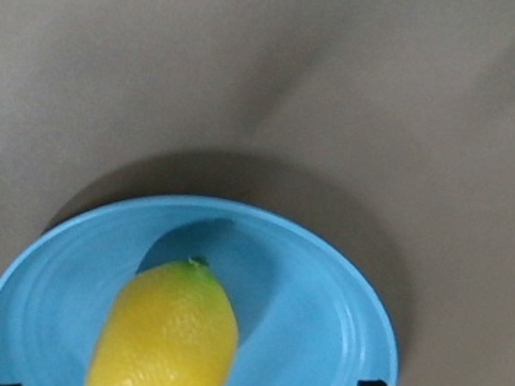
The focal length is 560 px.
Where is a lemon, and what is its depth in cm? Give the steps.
Pixel: (163, 353)
Opposite edges: (102, 327), (227, 378)
Size in pixels = √((227 - 102)² + (378 - 327)²) = 135 px
Actual size ≈ 5.6 cm
Depth = focal length · actual size / size in pixels = 560 · 5.6 / 135 = 23.2 cm
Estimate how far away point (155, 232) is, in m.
0.25
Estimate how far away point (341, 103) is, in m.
0.23
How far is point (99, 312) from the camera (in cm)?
27.2
